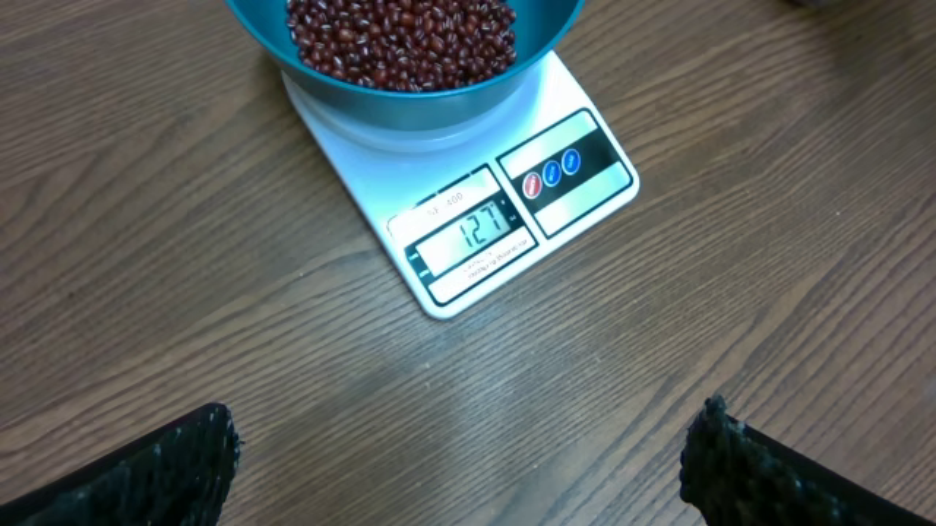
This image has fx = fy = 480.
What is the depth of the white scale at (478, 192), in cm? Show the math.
Real span ~ 15.0 cm
Edge pixels: (357, 203), (567, 70)
Span in the image = sqrt((567 - 357)**2 + (203 - 70)**2) = 249 px
Depth = focal length * real span / span in the image = 480 * 15.0 / 249 = 28.9 cm
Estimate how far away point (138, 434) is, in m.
0.240
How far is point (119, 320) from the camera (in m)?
0.252
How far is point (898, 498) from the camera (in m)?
0.274
